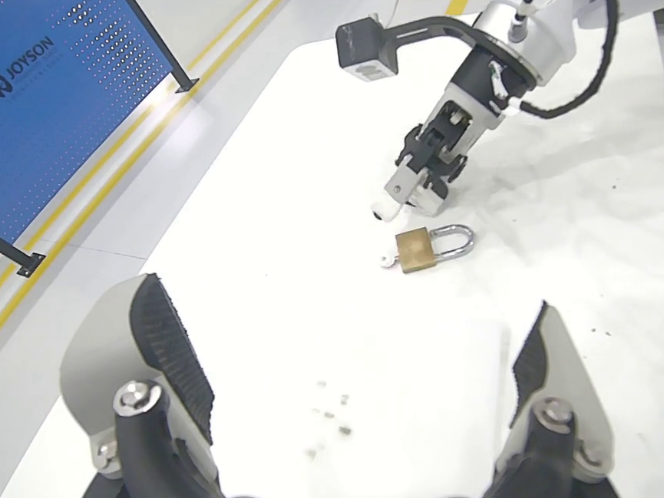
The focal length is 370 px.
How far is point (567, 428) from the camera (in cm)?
8.2
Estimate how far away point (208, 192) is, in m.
0.53
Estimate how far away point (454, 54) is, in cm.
52.9
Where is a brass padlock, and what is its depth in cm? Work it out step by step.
Position in the image: (416, 252)
Edges: (383, 258), (474, 234)
Size in the image = √((474 − 383)² + (258 − 234)²) = 94 px
Actual size ≈ 9.1 cm
Distance from the camera = focal length × actual size ÷ size in the image = 370 × 9.1 ÷ 94 = 35.8 cm
